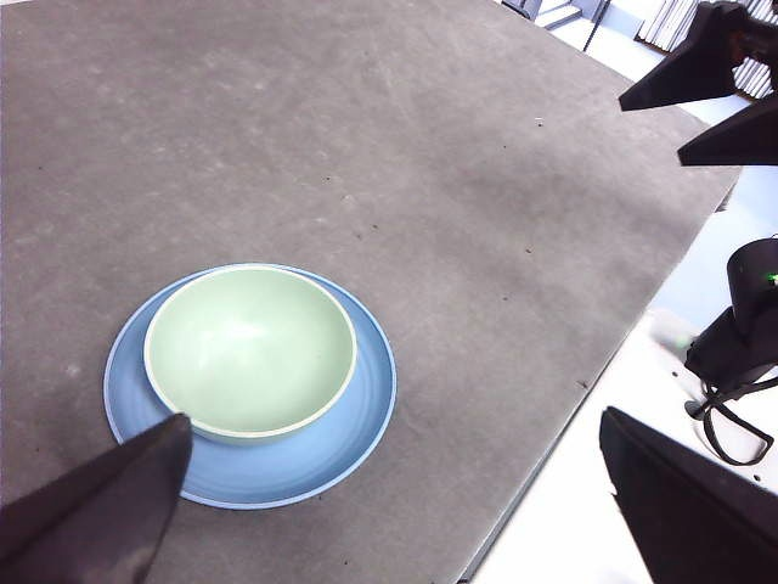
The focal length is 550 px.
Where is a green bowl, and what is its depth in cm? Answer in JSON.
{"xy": [249, 349], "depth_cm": 42.6}
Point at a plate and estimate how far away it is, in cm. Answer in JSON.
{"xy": [285, 471], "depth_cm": 37.4}
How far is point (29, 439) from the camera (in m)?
0.356
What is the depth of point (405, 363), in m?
0.461
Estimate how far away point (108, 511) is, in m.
0.093
